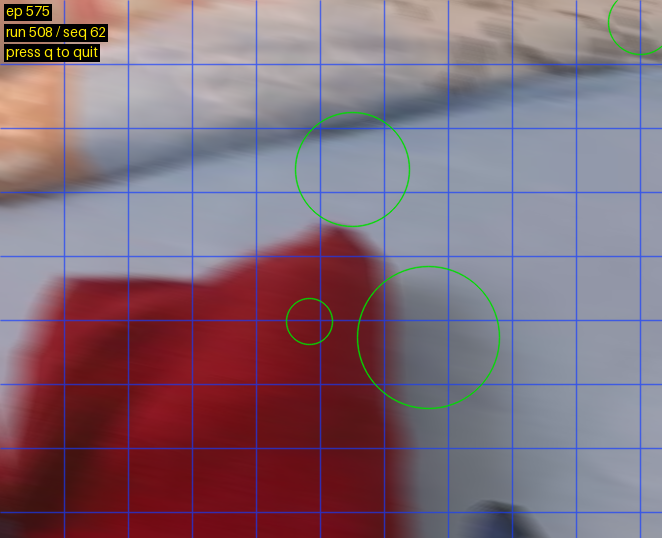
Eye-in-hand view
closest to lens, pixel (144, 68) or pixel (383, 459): Pixel (383, 459)
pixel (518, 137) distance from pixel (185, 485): 53 cm
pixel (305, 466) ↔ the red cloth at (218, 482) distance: 4 cm
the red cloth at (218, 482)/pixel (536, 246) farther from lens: Pixel (536, 246)
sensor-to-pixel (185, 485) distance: 22 cm
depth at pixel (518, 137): 61 cm
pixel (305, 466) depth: 22 cm
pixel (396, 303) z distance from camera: 39 cm
